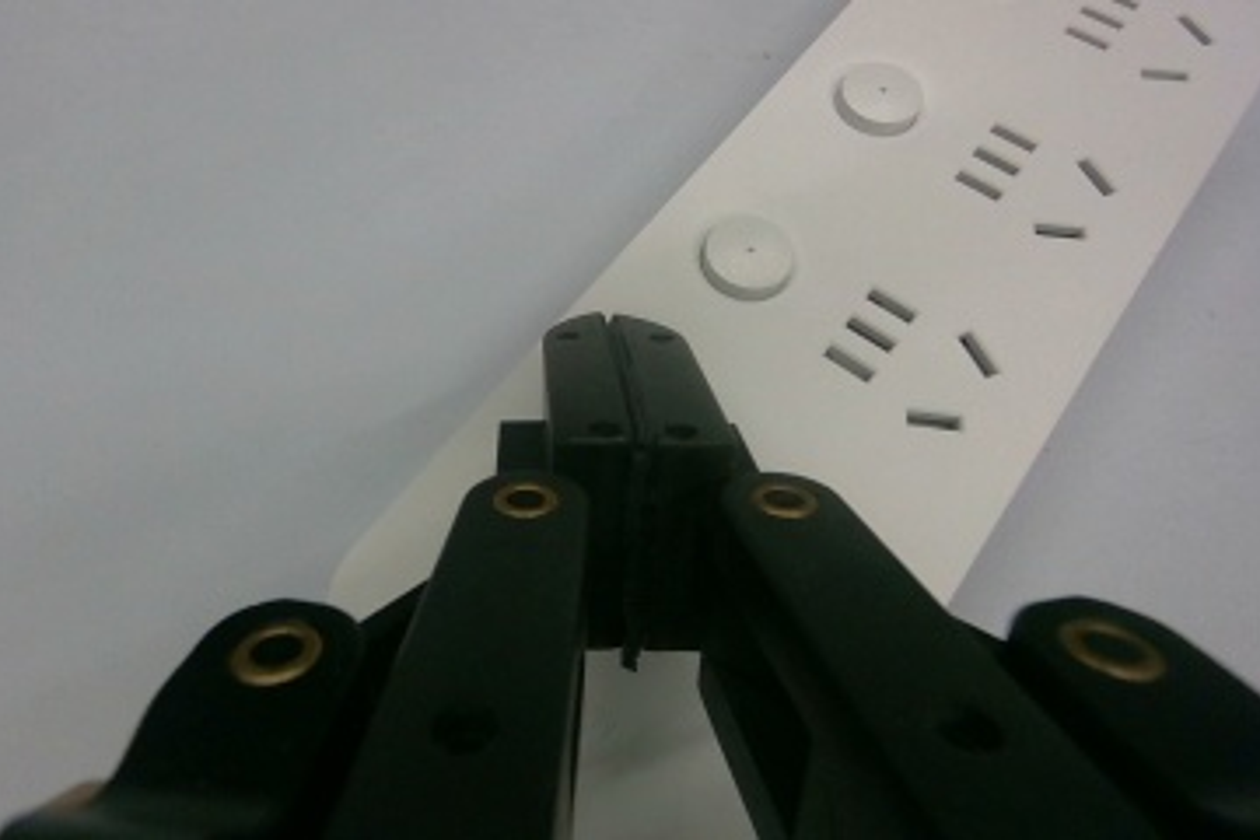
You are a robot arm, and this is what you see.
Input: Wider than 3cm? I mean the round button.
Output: No.
